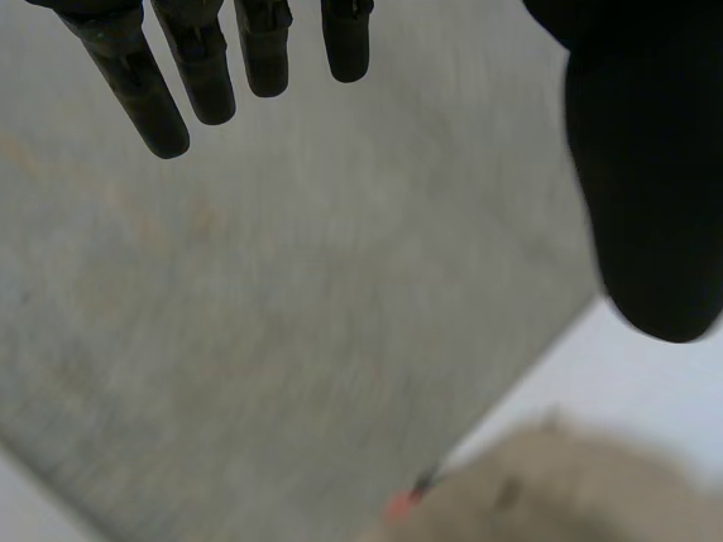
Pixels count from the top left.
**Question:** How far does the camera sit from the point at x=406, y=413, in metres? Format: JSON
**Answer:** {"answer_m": 0.605}

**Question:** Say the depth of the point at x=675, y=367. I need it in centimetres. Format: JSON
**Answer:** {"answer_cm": 44.8}

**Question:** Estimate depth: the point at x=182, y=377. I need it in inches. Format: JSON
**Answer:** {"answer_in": 21.9}

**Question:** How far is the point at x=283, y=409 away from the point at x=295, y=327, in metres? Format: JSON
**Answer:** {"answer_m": 0.097}

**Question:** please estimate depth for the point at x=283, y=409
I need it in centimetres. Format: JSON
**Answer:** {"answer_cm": 57.8}

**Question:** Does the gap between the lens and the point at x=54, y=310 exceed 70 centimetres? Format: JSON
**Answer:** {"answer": false}

